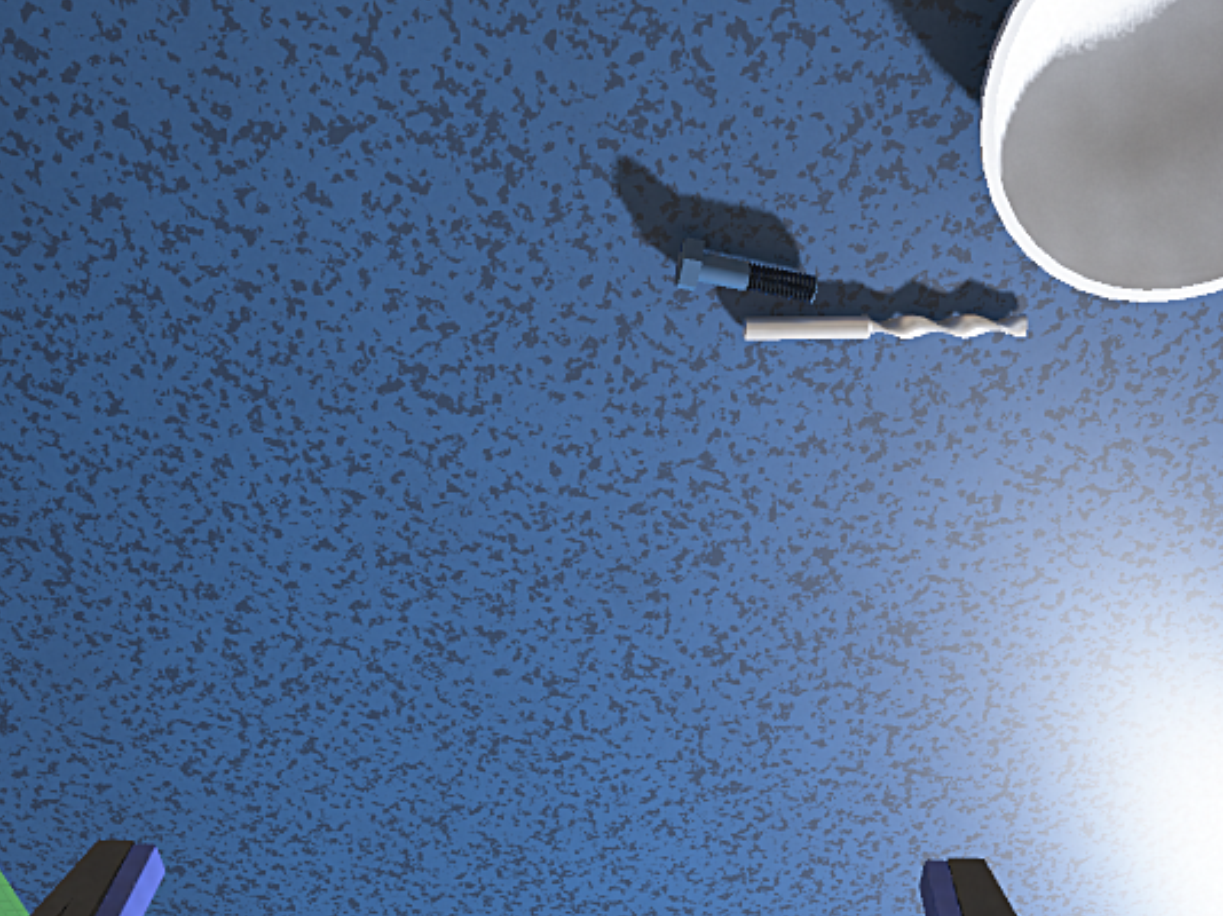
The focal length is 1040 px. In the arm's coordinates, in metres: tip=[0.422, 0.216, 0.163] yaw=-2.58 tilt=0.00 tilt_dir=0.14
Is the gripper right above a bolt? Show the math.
Bolt: at (738, 273)
Spot straight below the gripper: (631, 193)
Offset right in the picture ~ 0.029 m
Offset up in the picture ~ -0.018 m
Picture right, in the arm's axes = (cos(yaw), sin(yaw)) = (cos(-2.58), sin(-2.58)) = (-0.846, -0.533)
Picture up, in the arm's axes = (-sin(yaw), cos(yaw)) = (0.533, -0.846)
Move = offset right * picture right + offset up * picture up = 0.029 * (-0.846, -0.533) + (-0.018) * (0.533, -0.846) = (-0.034, 0.000) m
New position = tip + move = (0.422, 0.216) + (-0.034, 0.000) = (0.388, 0.216) m
Length of the move = sqrt((-0.034)**2 + 0.000**2) = 0.034 m
Lined up (within 0.02 m)? 0.034 >= 0.02, so no
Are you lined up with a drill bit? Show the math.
Drill bit: at (869, 326)
Spot straight below the gripper: (631, 193)
Offset right in the picture ~ 0.066 m
Offset up in the picture ~ -0.034 m
Picture right, in the arm's axes = (cos(yaw), sin(yaw)) = (cos(-2.58), sin(-2.58)) = (-0.846, -0.533)
Picture up, in the arm's axes = (-sin(yaw), cos(yaw)) = (0.533, -0.846)
Move = offset right * picture right + offset up * picture up = 0.066 * (-0.846, -0.533) + (-0.034) * (0.533, -0.846) = (-0.074, -0.006) m
New position = tip + move = (0.422, 0.216) + (-0.074, -0.006) = (0.348, 0.210) m
Length of the move = sqrt((-0.074)**2 + (-0.006)**2) = 0.074 m
Lined up (within 0.02 m)? 0.074 >= 0.02, so no
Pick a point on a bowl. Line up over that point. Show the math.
Bowl: at (1187, 111)
Spot straight below the gripper: (631, 193)
Offset right in the picture ~ 0.138 m
Offset up in the picture ~ 0.024 m
Picture right, in the arm's axes = (cos(yaw), sin(yaw)) = (cos(-2.58), sin(-2.58)) = (-0.846, -0.533)
Picture up, in the arm's axes = (-sin(yaw), cos(yaw)) = (0.533, -0.846)
Move = offset right * picture right + offset up * picture up = 0.138 * (-0.846, -0.533) + 0.024 * (0.533, -0.846) = (-0.104, -0.094) m
New position = tip + move = (0.422, 0.216) + (-0.104, -0.094) = (0.318, 0.122) m
Length of the move = sqrt((-0.104)**2 + (-0.094)**2) = 0.140 m
Lined up before the move (within 0.02 m)? 0.140 >= 0.02, so no
